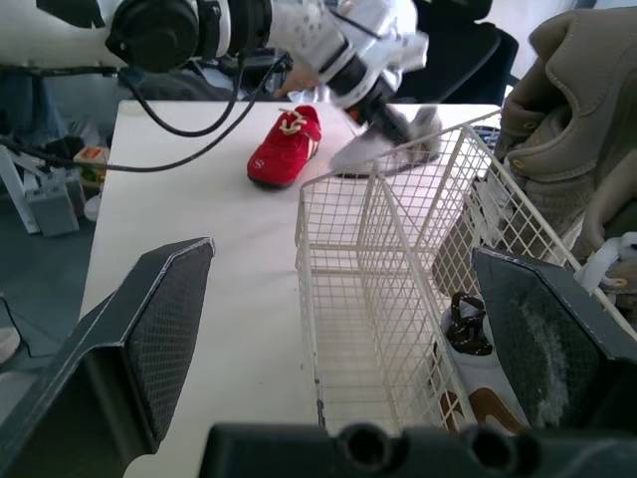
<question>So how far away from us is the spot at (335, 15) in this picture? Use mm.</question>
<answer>Around 380 mm</answer>
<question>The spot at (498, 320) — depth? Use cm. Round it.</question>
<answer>Around 9 cm</answer>
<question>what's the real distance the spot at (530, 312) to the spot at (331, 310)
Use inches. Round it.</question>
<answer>Around 12 in</answer>
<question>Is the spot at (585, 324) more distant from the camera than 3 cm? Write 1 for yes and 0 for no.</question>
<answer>1</answer>
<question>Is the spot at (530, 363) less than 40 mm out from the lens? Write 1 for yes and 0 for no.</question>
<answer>0</answer>
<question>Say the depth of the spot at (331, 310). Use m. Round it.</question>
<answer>Around 0.37 m</answer>
